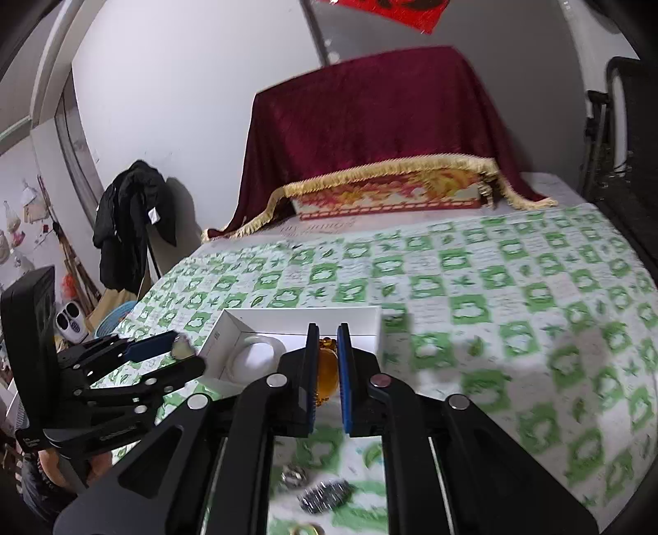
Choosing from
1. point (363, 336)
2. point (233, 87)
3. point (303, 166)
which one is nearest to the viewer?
point (363, 336)

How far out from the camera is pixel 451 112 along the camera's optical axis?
320mm

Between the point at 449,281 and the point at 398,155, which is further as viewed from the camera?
the point at 398,155

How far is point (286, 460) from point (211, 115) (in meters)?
0.96

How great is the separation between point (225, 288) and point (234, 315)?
0.466 ft

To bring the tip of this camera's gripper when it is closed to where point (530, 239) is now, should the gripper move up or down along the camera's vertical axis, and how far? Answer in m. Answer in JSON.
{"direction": "up", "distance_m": 0.081}

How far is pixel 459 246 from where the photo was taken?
0.33m

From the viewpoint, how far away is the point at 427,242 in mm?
358

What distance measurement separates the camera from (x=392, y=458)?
49 mm

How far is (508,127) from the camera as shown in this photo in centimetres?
47.0

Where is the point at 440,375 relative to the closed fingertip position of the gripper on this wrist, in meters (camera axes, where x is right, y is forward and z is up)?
(0.100, 0.064, -0.058)

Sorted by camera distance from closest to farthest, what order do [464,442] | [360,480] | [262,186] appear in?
[464,442], [360,480], [262,186]

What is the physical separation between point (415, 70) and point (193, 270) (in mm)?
590

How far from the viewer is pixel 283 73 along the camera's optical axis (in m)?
0.57

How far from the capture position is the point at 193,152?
821 millimetres

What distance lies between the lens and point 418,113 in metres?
0.35

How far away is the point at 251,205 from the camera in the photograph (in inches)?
22.19

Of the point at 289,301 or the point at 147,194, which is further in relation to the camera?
the point at 147,194

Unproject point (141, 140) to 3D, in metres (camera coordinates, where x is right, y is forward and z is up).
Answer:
(-0.868, 0.833, 0.602)

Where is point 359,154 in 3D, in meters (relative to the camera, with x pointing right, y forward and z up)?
(0.060, 0.431, 0.210)

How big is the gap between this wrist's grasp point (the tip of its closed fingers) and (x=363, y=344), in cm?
13.1

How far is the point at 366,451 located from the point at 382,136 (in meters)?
0.45

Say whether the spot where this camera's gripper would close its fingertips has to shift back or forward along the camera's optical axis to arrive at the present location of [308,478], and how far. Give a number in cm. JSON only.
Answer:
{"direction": "forward", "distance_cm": 2.2}

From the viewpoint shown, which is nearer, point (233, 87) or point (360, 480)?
point (360, 480)

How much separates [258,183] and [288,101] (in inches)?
7.78

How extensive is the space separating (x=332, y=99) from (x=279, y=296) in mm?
353

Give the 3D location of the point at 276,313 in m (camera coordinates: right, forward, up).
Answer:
(-0.054, 0.266, -0.048)
